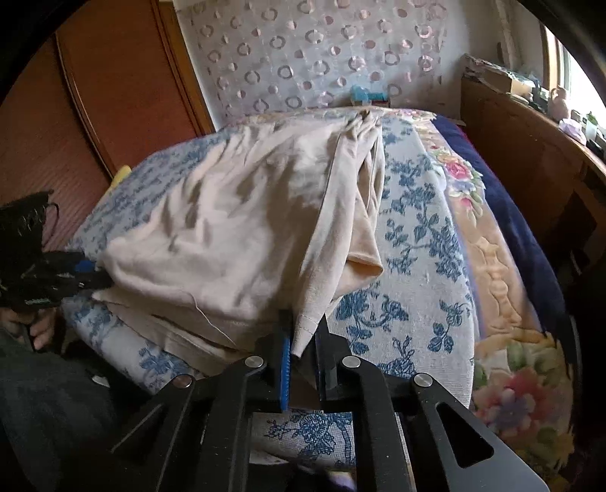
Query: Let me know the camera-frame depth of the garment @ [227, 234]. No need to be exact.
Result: 19 centimeters
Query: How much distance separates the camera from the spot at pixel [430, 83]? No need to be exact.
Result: 135 centimeters
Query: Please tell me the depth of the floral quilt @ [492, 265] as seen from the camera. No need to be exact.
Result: 45 centimeters
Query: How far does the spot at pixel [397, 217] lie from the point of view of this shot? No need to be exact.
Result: 19 centimeters
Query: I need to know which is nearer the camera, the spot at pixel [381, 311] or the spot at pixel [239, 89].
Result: The spot at pixel [381, 311]
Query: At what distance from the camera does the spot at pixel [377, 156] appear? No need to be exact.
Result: 24 centimeters
